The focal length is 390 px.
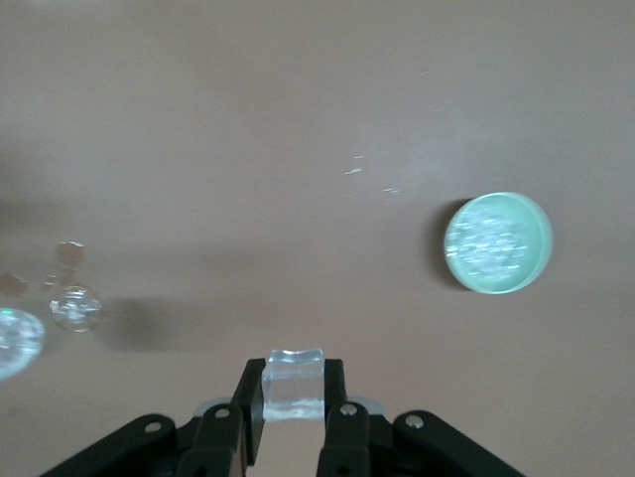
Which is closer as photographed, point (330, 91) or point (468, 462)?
point (468, 462)

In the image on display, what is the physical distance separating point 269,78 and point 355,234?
0.249m

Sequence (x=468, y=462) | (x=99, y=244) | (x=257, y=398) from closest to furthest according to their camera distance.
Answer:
(x=468, y=462) → (x=257, y=398) → (x=99, y=244)

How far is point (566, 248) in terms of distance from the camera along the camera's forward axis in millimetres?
555

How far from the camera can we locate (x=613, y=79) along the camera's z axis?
0.531 metres

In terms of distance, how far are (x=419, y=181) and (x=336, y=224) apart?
0.132 metres

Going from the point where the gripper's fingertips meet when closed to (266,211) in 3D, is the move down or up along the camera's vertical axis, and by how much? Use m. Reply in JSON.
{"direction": "up", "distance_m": 0.101}

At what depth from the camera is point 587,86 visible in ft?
1.746

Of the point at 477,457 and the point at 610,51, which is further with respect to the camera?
the point at 610,51

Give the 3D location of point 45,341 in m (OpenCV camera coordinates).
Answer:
(-0.412, 0.152, 0.570)

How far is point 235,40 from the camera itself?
526 mm

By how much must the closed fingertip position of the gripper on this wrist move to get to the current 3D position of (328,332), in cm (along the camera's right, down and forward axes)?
(2.4, 7.7, 40.5)

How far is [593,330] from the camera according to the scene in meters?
0.568

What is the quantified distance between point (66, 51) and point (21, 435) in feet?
1.886

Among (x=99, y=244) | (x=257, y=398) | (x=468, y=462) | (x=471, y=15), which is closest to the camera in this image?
(x=468, y=462)

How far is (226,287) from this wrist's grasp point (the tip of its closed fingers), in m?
0.418

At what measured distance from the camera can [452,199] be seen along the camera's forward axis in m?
0.548

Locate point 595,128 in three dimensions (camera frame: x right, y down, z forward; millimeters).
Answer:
(391, -158, 538)

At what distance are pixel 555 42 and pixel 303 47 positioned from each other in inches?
13.73

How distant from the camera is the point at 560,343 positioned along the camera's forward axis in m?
0.570

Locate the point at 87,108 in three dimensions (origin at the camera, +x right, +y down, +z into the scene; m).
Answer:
(-0.327, -0.185, 0.537)

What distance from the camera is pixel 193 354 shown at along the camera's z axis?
572 mm

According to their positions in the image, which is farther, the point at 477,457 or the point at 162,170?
the point at 162,170

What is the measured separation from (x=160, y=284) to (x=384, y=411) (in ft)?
1.261

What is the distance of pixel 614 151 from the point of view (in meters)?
0.541

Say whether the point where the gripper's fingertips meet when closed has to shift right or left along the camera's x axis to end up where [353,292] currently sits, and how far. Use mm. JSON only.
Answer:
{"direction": "right", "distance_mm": 60}

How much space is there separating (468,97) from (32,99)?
61.3cm
